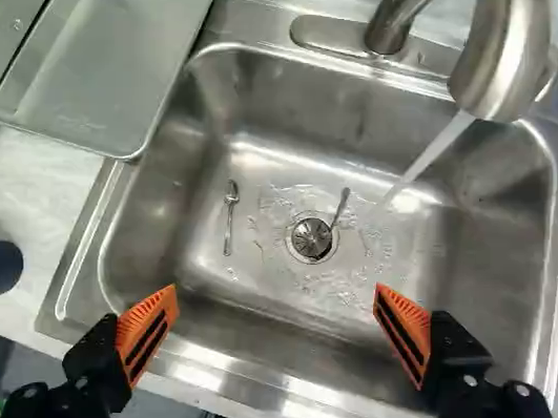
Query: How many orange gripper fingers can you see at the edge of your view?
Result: Two
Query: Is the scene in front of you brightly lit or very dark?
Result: Brightly lit
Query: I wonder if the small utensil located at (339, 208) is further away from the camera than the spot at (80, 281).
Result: Yes
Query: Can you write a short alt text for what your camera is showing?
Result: A robot gripper with orange fingers hovers over a stainless steel sink as water runs from the faucet.
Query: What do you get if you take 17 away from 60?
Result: Taking 17 away from 60 leaves 43.
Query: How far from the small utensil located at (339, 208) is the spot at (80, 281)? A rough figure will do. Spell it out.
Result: Forty-five centimetres
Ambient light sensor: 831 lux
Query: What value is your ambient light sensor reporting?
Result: 831 lux
